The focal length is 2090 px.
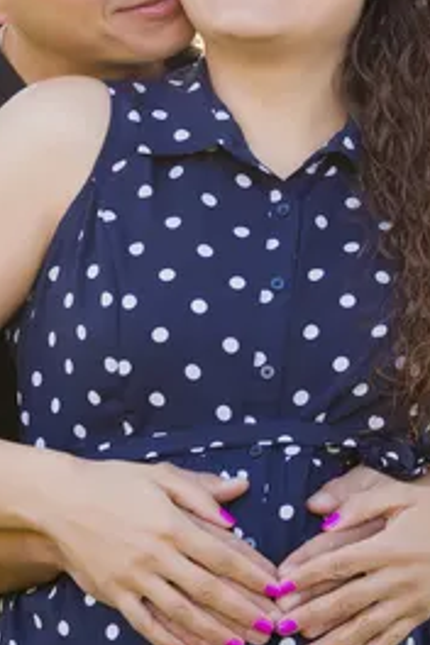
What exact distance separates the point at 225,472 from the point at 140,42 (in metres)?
0.70

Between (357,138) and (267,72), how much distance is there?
0.39 ft

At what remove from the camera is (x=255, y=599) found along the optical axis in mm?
2021

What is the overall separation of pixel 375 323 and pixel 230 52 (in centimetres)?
33

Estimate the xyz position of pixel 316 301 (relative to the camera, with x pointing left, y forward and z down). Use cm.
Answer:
(-10, 211, -2)

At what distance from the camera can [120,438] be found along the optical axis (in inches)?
82.7

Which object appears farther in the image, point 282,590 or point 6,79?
point 6,79

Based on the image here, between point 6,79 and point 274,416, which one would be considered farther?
point 6,79

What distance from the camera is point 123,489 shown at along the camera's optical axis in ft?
6.64

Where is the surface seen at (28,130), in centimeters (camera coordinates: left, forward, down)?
(19, 212, -19)

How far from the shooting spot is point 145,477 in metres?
2.03

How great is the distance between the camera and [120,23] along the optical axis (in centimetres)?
256

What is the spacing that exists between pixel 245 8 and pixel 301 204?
0.68 ft

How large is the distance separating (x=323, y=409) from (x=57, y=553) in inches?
11.9

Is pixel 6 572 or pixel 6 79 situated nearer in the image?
pixel 6 572

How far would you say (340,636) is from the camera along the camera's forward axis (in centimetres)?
204

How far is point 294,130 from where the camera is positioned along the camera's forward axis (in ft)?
7.21

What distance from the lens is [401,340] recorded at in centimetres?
212

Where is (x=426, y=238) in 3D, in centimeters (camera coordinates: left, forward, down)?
(-22, 217, -9)

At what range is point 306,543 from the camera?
6.74 ft

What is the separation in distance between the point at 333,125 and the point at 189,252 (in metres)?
0.25
